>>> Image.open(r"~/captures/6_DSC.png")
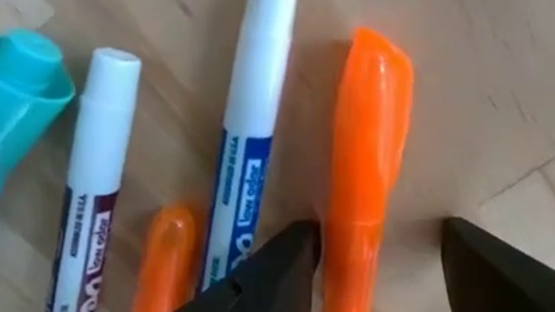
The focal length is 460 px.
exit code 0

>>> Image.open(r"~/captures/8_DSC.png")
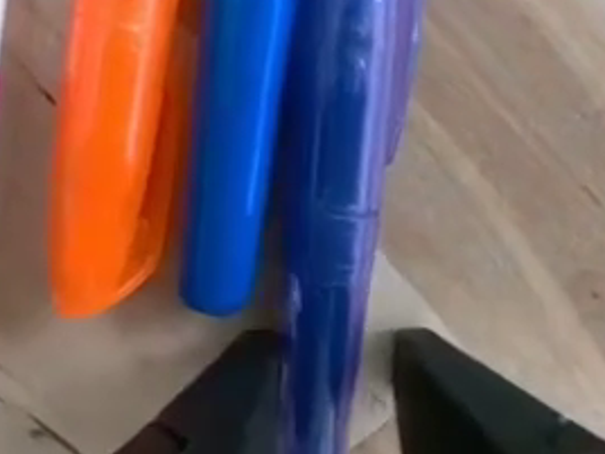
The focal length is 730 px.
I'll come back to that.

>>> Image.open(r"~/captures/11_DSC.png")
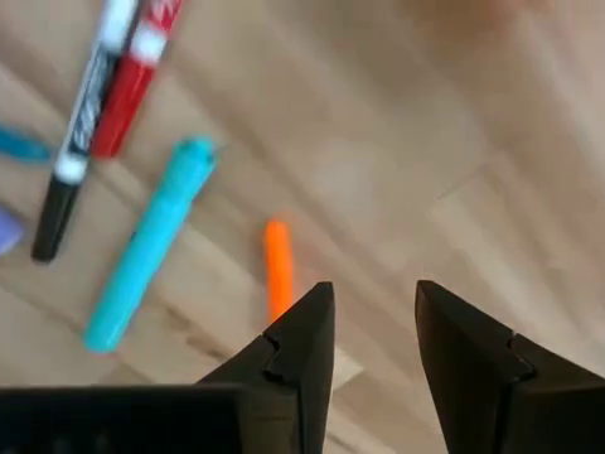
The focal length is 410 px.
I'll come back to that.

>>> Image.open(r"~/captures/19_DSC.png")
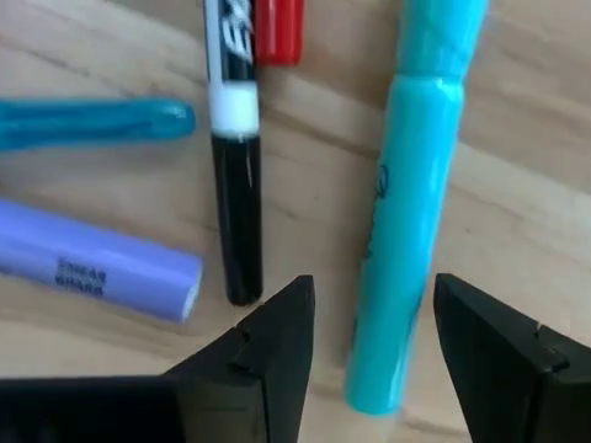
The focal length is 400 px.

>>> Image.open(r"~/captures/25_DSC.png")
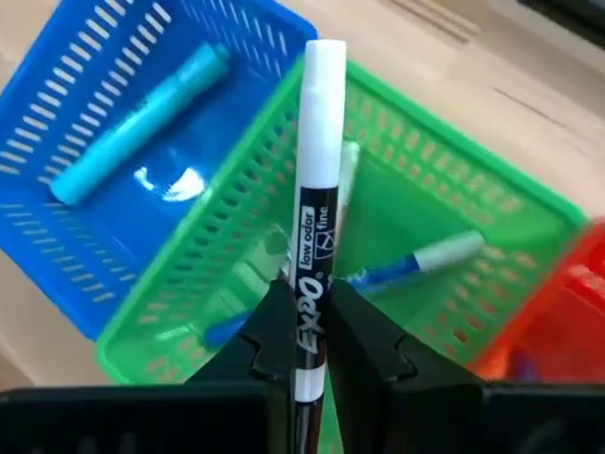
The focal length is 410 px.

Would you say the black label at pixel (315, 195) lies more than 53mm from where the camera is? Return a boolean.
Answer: true
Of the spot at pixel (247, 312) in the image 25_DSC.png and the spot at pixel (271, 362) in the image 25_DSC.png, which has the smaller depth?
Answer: the spot at pixel (271, 362) in the image 25_DSC.png
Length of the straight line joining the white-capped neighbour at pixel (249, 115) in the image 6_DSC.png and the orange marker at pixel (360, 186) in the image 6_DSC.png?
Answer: 26mm
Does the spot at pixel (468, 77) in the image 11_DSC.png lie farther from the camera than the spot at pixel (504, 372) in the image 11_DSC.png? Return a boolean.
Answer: true
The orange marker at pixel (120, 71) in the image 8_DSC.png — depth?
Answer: 76mm
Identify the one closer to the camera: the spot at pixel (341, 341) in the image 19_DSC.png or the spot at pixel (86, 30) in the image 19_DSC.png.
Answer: the spot at pixel (86, 30) in the image 19_DSC.png
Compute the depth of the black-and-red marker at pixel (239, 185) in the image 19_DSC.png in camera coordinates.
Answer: 102mm
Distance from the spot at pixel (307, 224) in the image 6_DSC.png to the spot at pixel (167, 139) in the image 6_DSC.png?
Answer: 34mm
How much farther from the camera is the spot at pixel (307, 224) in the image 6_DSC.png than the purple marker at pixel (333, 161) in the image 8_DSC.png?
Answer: 21mm
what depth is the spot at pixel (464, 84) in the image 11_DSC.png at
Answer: 176mm
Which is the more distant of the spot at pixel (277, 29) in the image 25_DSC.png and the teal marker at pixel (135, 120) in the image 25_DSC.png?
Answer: the teal marker at pixel (135, 120) in the image 25_DSC.png
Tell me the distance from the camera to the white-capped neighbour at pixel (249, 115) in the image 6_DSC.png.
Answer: 88mm
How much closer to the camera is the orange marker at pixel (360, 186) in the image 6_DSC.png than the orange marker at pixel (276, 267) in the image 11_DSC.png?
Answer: 118mm
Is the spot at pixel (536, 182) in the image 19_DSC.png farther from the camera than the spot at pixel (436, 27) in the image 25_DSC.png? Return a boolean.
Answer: false
